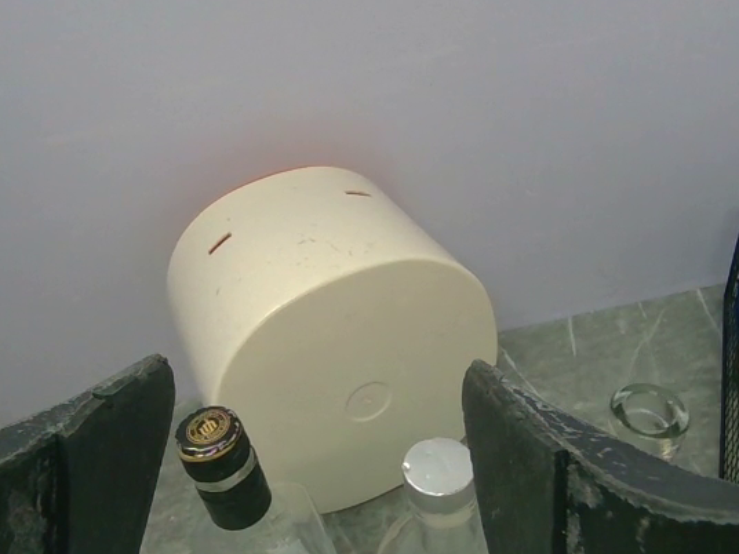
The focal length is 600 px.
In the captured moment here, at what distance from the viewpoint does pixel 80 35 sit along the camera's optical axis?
46.4cm

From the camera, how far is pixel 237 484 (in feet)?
0.799

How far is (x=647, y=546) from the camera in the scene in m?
0.062

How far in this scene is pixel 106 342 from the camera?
616 millimetres

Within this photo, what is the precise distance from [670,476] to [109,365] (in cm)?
64.3

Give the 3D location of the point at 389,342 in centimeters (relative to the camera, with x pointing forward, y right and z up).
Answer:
(41.6, 1.3, -4.6)

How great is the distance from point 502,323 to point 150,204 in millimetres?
393

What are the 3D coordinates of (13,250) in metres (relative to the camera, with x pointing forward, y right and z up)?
(0.549, -0.340, 0.026)

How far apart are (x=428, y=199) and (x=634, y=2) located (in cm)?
23.8

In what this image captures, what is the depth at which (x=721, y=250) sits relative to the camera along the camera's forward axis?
67.0cm

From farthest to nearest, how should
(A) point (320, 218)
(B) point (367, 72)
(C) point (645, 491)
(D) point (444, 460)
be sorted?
(B) point (367, 72), (A) point (320, 218), (D) point (444, 460), (C) point (645, 491)

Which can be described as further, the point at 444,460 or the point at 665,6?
the point at 665,6

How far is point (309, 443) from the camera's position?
432mm

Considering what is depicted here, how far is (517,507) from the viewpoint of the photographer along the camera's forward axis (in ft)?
0.338

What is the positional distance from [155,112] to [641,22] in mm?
424

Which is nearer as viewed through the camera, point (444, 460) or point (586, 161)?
point (444, 460)

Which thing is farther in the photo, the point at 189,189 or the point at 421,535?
the point at 189,189

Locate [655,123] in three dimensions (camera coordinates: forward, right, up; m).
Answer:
(0.579, 0.269, 0.145)

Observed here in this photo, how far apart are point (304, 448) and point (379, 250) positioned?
0.522ft

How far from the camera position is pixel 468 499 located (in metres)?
0.258

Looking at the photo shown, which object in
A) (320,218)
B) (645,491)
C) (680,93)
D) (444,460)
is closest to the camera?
(645,491)

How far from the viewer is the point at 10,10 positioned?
44.8cm

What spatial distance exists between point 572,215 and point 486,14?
0.222 metres
